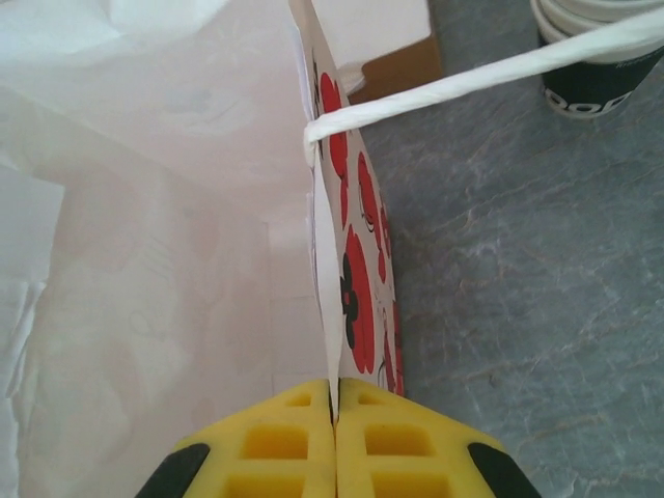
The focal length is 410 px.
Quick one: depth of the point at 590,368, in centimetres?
28.2 centimetres.
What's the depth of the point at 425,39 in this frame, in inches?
12.3 inches.
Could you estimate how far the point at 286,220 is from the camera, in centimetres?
34.0 centimetres.
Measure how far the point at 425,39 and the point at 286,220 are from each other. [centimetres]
18.0 centimetres.
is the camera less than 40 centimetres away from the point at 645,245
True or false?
True.
